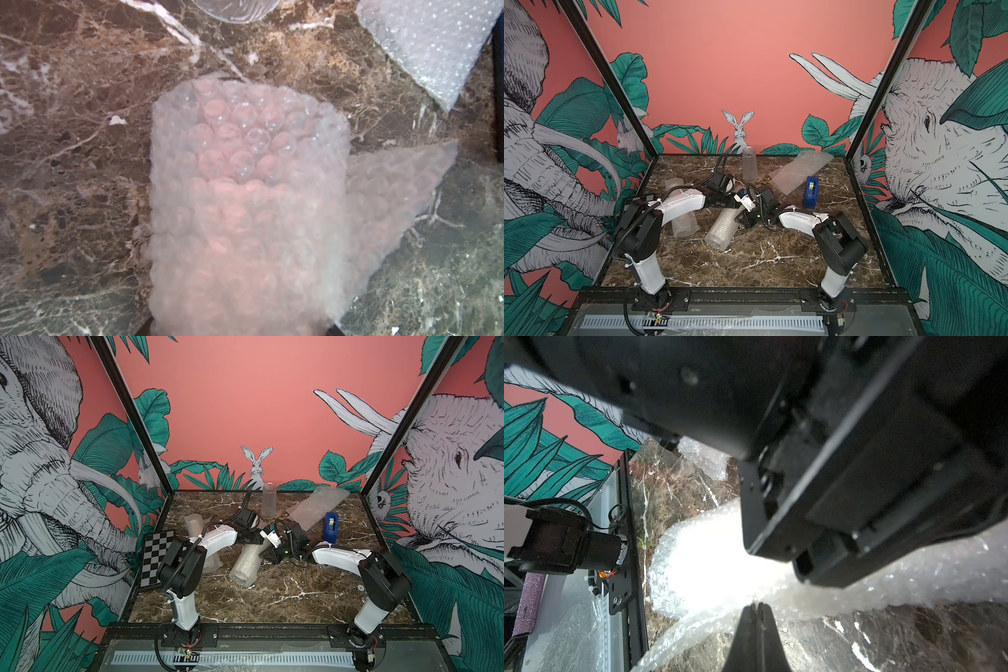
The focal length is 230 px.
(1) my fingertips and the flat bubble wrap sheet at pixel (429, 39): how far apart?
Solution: 27.6 cm.
